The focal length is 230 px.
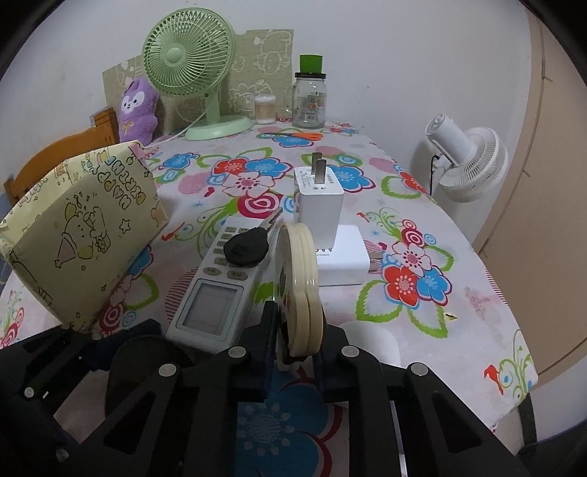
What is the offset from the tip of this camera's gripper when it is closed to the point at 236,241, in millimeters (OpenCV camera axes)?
(-40, -43, 29)

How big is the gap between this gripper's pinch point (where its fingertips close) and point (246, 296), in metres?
0.031

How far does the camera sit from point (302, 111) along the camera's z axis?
44.2 centimetres

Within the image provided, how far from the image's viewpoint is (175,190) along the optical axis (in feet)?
0.877

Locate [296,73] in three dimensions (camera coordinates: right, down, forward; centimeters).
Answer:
(1.2, -39.7, 39.1)

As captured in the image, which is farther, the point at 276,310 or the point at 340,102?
the point at 340,102

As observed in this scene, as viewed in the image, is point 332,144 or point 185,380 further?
point 332,144

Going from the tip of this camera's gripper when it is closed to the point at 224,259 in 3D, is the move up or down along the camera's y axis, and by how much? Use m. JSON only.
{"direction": "up", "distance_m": 0.031}

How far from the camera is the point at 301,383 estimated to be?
0.114 meters

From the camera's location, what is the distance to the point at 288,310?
88 millimetres

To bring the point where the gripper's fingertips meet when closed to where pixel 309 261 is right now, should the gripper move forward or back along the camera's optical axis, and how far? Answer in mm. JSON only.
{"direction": "back", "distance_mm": 42}

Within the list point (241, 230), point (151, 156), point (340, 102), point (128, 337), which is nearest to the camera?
point (128, 337)

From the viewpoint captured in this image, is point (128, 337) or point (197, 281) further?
point (197, 281)

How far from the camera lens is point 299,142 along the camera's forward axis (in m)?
0.388

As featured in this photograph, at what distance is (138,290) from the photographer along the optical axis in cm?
15.5

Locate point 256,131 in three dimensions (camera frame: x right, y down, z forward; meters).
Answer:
(-0.077, -0.268, 0.453)

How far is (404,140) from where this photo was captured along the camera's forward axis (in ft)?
2.068

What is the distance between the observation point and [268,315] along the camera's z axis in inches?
4.03

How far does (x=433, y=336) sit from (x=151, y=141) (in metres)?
0.712

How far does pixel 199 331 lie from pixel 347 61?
2.291 feet

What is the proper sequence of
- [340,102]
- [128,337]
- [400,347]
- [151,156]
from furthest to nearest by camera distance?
1. [340,102]
2. [151,156]
3. [400,347]
4. [128,337]

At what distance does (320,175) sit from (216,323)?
0.354ft

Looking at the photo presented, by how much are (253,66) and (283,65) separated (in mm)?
81

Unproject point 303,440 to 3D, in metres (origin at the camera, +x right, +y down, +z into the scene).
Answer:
(0.007, 0.101, 0.089)

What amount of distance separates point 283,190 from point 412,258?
16.3 cm

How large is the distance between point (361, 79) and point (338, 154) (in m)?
0.380

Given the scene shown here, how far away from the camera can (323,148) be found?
370mm
